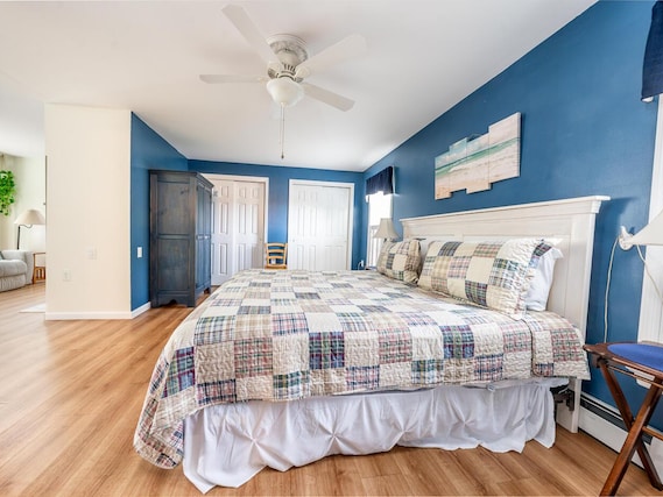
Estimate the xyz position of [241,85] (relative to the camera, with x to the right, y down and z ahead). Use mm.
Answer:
(-804, -1439, 2458)

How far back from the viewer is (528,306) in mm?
1662

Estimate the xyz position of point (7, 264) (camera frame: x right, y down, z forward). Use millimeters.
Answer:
(-5302, 269, 4311)

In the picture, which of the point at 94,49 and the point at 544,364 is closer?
the point at 544,364

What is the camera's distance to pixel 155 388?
1.09 metres

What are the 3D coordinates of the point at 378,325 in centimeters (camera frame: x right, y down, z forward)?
(21, 36, 132)

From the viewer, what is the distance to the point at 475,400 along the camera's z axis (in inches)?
58.9

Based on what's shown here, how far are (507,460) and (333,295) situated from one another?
1.20 meters

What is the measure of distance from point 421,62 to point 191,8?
1584 mm

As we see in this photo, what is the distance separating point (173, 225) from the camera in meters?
3.73

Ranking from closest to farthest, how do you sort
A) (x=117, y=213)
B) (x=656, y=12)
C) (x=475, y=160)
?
(x=656, y=12) < (x=475, y=160) < (x=117, y=213)

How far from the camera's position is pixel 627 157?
150cm

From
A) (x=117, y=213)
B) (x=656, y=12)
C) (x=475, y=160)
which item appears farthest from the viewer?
(x=117, y=213)

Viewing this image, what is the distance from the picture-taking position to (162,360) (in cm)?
109

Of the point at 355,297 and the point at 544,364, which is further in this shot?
the point at 355,297

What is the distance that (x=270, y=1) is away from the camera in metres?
1.59

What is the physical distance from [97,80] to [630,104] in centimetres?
379

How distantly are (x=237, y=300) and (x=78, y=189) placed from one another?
114 inches

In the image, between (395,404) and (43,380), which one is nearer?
(395,404)

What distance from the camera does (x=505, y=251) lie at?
166 cm

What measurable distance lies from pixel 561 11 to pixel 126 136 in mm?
3910

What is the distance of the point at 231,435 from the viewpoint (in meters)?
1.21

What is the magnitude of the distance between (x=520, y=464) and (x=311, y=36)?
2684mm
